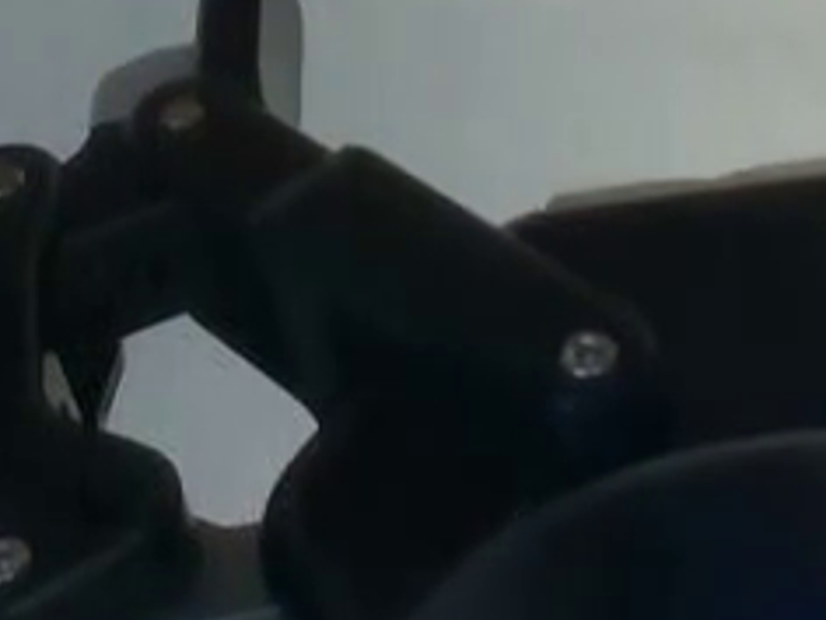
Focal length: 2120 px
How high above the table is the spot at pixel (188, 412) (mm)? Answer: 0
